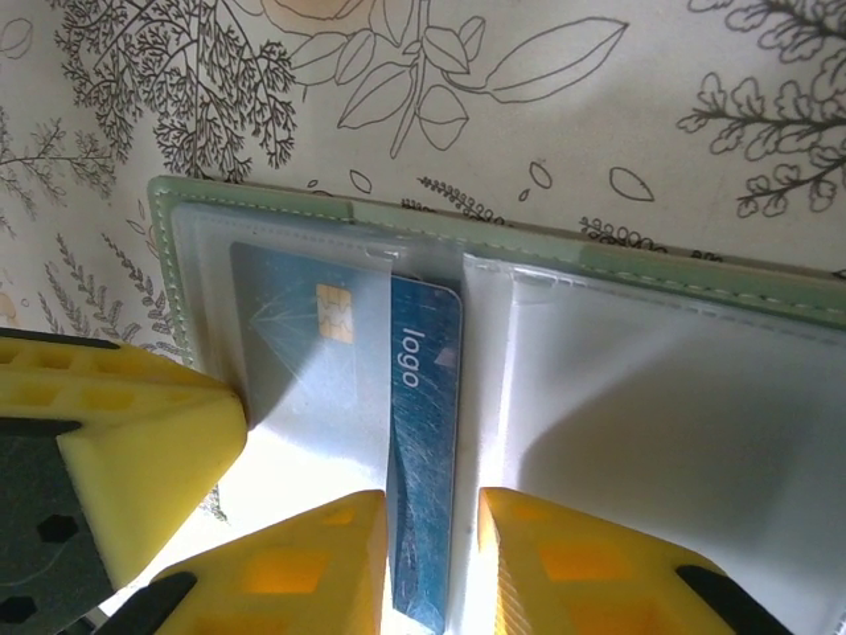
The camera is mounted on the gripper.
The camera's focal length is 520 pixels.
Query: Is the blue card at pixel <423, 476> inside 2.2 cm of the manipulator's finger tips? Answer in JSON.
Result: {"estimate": true}
